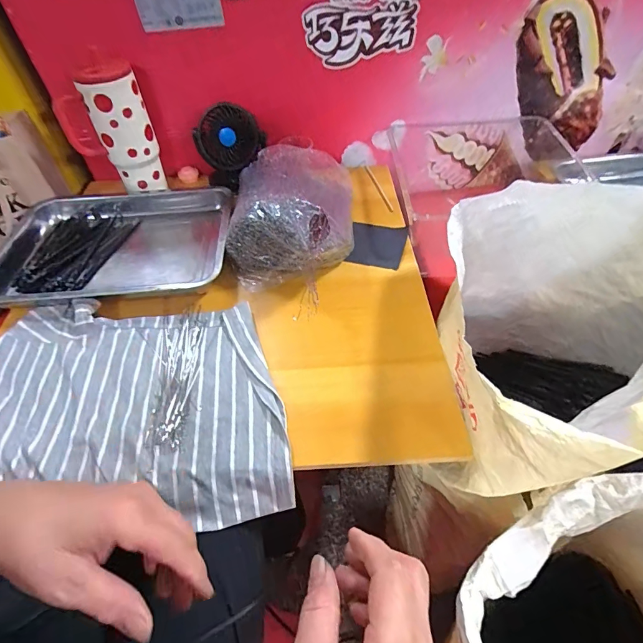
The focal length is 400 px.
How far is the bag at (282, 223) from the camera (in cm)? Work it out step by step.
Opposite edges: (279, 143), (279, 282)
Real span ≈ 21.5 cm
Span in pixels = 282 - 143 = 139 px
Distance from the camera = focal length × real span / span in pixels = 400 × 21.5 / 139 = 61.9 cm
